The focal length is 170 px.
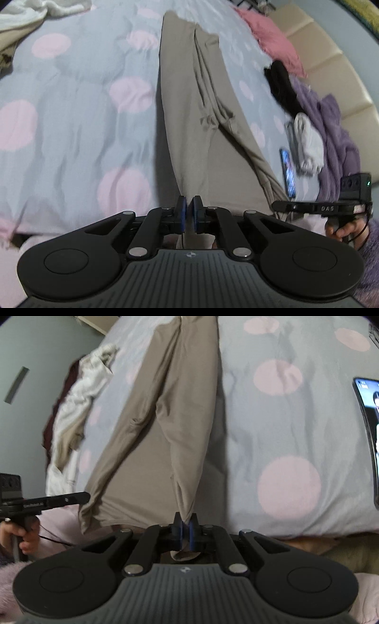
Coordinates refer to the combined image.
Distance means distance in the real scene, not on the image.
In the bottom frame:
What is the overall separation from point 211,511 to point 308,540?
0.119 m

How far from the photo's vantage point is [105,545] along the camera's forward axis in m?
0.072

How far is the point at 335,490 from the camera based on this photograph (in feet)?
0.433

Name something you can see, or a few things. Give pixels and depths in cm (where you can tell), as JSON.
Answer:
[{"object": "trousers", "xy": [165, 416], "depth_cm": 22.0}, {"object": "lit phone", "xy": [369, 435]}]

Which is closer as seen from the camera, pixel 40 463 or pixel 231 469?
pixel 231 469

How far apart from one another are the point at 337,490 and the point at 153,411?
0.280m

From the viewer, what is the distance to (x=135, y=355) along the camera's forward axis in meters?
0.437

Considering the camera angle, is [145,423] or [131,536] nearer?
[131,536]

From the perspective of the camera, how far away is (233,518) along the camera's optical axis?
7.72 inches

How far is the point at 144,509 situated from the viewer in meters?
0.222

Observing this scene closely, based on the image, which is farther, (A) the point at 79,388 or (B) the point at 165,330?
(A) the point at 79,388

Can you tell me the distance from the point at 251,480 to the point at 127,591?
17.2 cm

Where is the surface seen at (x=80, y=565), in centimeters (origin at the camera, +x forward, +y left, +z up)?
(5.1, 3.9, -3.3)

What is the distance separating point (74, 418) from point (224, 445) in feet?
1.708

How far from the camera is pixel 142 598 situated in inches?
1.65

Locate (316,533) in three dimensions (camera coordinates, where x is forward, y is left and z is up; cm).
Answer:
(14.4, -14.0, -6.2)

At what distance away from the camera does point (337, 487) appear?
131 millimetres

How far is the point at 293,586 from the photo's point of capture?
0.043 metres
